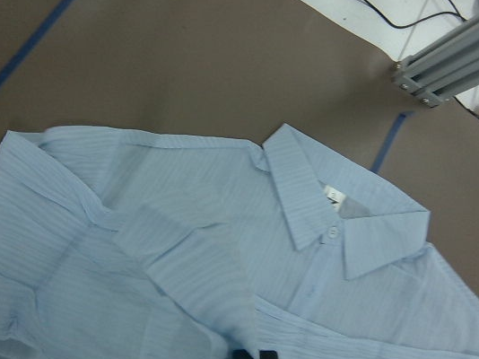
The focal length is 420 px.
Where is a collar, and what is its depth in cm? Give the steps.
Location: (388, 235)
Edges: (271, 175), (410, 254)
Apparent size = √((410 − 271)² + (254 − 175)²) = 160 px
Real size ≈ 18.1 cm
Distance = focal length × real size / apparent size = 420 × 18.1 / 160 = 47.5 cm
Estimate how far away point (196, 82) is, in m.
0.46
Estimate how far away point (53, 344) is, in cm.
36.8
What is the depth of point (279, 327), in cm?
42.3
